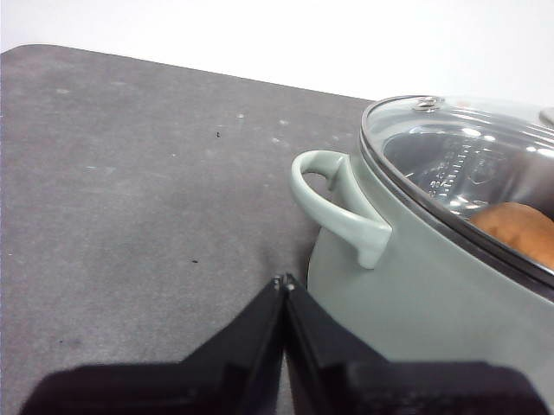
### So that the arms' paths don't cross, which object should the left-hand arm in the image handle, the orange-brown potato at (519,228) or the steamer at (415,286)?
The steamer.

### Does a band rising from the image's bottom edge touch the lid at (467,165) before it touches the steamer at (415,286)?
No.

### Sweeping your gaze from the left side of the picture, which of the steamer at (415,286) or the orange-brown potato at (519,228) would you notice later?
The orange-brown potato.

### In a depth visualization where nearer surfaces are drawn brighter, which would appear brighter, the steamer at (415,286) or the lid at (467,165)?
The steamer.

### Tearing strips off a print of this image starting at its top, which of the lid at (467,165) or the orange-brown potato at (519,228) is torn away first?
The lid.

